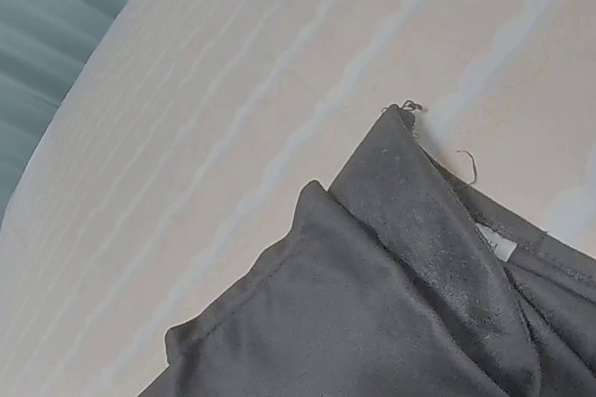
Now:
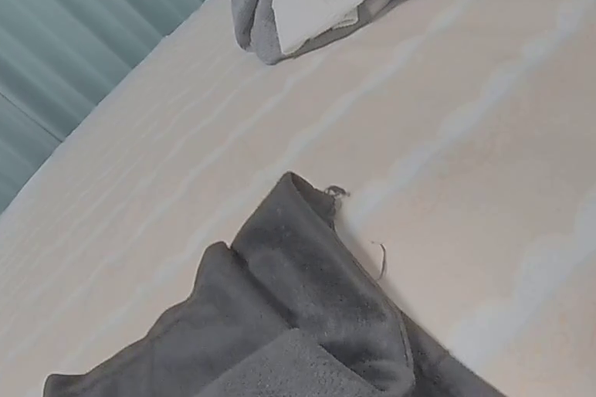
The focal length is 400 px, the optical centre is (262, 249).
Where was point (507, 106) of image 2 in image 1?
[552, 19]
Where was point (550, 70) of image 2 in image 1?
out of view
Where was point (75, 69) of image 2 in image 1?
[55, 32]
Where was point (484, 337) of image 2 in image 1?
[571, 217]
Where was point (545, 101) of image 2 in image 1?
[585, 13]
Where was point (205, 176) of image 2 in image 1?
[259, 112]
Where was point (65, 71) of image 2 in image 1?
[46, 36]
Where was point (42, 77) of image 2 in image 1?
[24, 48]
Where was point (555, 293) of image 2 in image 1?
out of view
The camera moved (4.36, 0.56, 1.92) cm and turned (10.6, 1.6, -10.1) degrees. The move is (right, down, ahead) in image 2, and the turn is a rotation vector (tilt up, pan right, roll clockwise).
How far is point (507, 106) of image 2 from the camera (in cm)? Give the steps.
Match in image 1: (552, 19)
Lens distortion: too large to triangulate
Depth by eye ~ 14.6 cm
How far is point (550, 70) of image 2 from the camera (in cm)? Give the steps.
Match in image 1: out of view, so can't triangulate
Depth by eye ~ 14.0 cm
